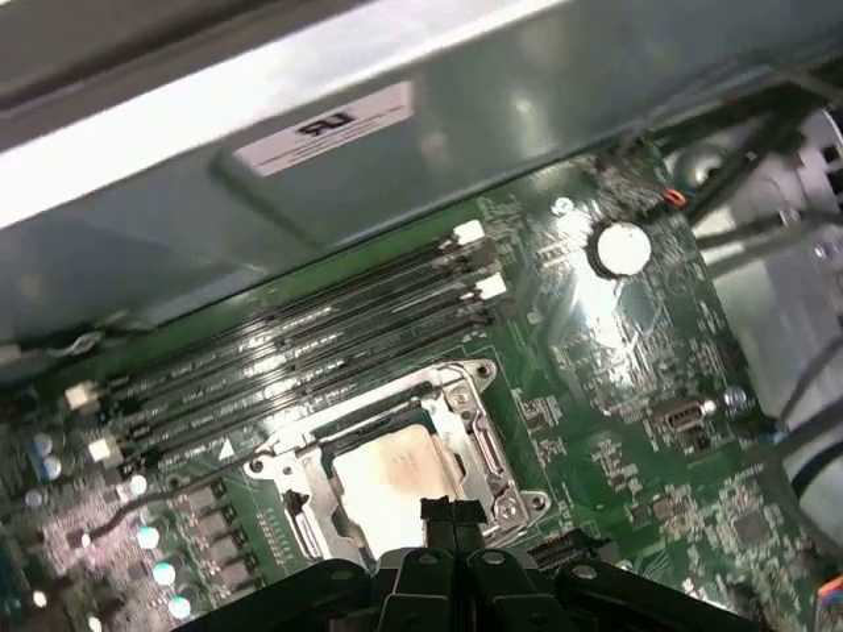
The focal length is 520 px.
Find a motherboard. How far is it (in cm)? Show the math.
Location: (524, 352)
Edge pixels: (16, 393), (752, 393)
Span in pixels = 752 − 16 = 736 px
Physical span ≈ 29.0 cm
Depth = focal length × physical span ÷ span in pixels = 520 × 29.0 ÷ 736 = 20.5 cm
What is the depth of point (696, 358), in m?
0.206
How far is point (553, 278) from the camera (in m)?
0.203
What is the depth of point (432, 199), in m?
0.190
